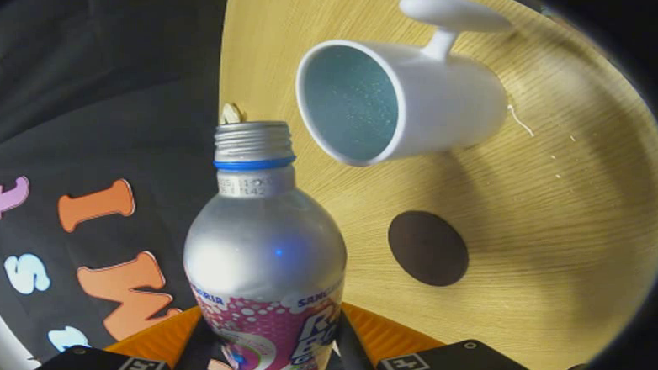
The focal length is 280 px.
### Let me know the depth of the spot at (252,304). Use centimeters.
Approx. 8.0 cm

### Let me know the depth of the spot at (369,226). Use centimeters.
Approx. 24.8 cm

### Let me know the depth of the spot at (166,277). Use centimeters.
Approx. 52.8 cm

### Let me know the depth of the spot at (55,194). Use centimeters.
Approx. 41.3 cm

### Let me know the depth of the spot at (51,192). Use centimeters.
Approx. 40.9 cm

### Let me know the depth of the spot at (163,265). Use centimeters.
Approx. 53.0 cm

